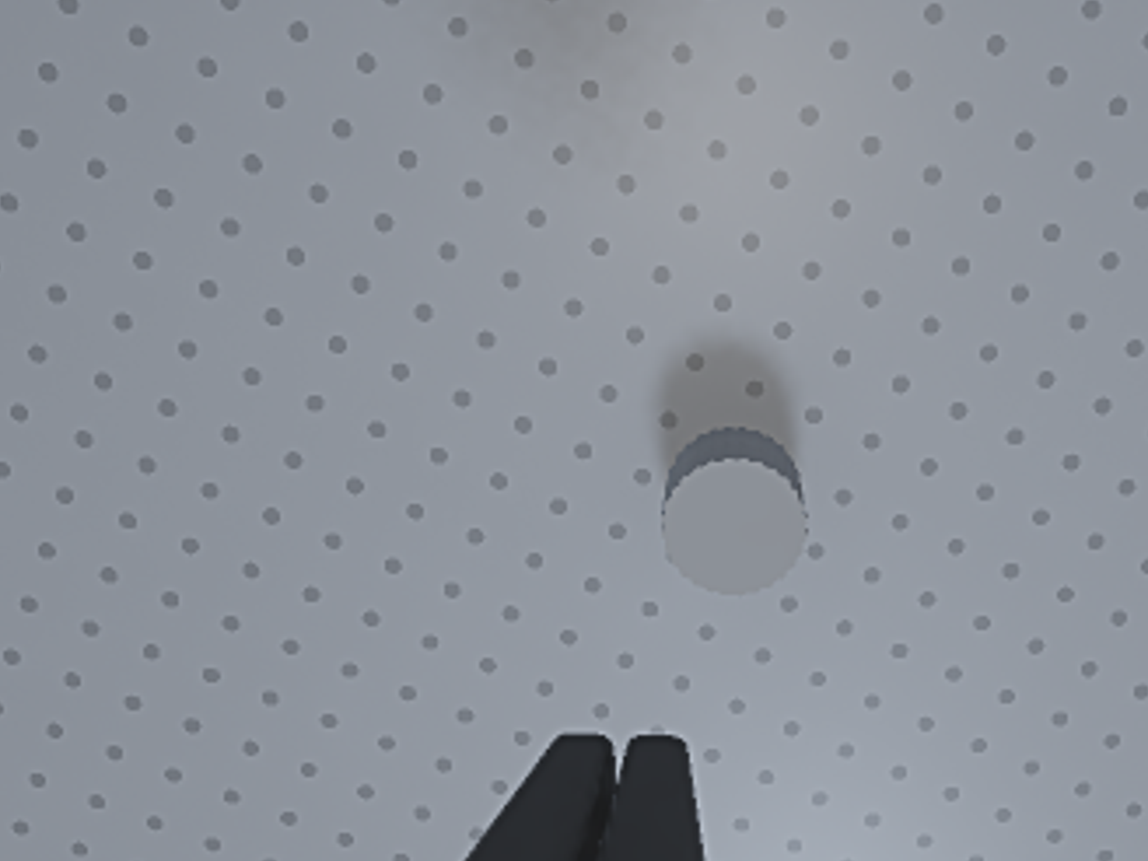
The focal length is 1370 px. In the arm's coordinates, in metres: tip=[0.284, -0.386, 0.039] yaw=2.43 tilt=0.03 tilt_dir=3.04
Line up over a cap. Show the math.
Cap: pixel (733, 512)
Where the gripper would land: (661, 520)
Offset right in the picture ≈ 0.010 m
Offset up in the picture ≈ 0.006 m
Picture right, in the arm's axes = (cos(yaw), sin(yaw)) = (cos(2.43), sin(2.43)) = (-0.757, 0.653)
Picture up, in the arm's axes = (-sin(yaw), cos(yaw)) = (-0.653, -0.757)
Move = offset right × picture right + offset up × picture up = 0.010 × (-0.757, 0.653) + 0.006 × (-0.653, -0.757) = (-0.011, 0.002) m
Target = tip + move = (0.284, -0.386) + (-0.011, 0.002) = (0.273, -0.384) m
Length of the move = √((-0.011)² + 0.002²) = 0.011 m
Lined up before moving (within 0.02 m)? 0.011 < 0.02, so yes
